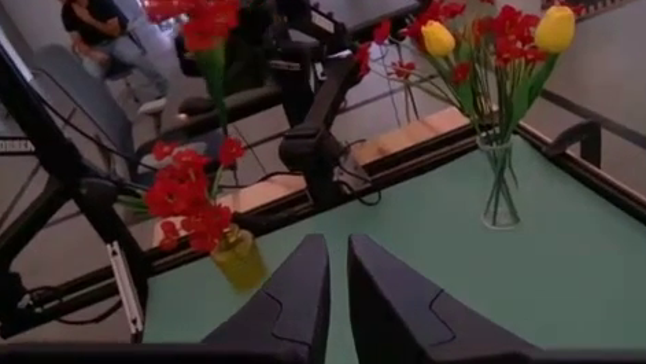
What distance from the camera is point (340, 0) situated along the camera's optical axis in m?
1.427

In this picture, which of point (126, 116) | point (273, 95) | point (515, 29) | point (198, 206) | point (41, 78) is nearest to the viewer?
point (198, 206)

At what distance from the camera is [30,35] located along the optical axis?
15.742 ft

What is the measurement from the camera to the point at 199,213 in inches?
19.43

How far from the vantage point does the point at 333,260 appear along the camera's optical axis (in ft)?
2.315

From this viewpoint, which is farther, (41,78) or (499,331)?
(41,78)

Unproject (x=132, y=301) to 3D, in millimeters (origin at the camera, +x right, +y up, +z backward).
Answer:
(-313, -195, -712)

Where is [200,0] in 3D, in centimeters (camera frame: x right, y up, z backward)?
(-13.4, 19.8, -47.5)

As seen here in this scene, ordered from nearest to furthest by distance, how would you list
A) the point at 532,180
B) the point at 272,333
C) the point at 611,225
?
the point at 272,333, the point at 611,225, the point at 532,180

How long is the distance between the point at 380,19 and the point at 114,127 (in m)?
1.079

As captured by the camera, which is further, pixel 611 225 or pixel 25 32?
pixel 25 32

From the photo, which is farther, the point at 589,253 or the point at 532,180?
the point at 532,180

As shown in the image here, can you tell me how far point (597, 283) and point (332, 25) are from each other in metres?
0.580

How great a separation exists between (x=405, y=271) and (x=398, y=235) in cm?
63.8

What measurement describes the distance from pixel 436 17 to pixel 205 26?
0.292 meters

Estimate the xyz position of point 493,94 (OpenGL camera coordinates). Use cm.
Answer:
(22.3, 11.6, -59.8)

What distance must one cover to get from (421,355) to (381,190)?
75.2 cm

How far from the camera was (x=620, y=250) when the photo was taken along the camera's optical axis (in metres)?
0.585

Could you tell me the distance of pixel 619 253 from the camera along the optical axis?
58.2 cm

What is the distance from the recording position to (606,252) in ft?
1.930

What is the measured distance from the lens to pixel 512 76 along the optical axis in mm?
545

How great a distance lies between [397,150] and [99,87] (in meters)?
1.397

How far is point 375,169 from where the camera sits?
2.811ft
